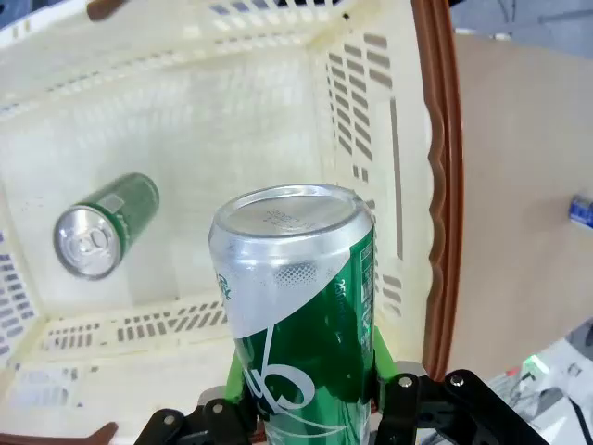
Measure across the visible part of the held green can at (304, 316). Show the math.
Real span ≈ 4.3 cm
Edges: (230, 324), (373, 310)
Span in pixels = sqrt((373 - 230)^2 + (324 - 310)^2) = 144 px
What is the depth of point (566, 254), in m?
0.556
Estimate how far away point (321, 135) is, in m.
0.322
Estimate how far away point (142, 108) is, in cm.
28.4
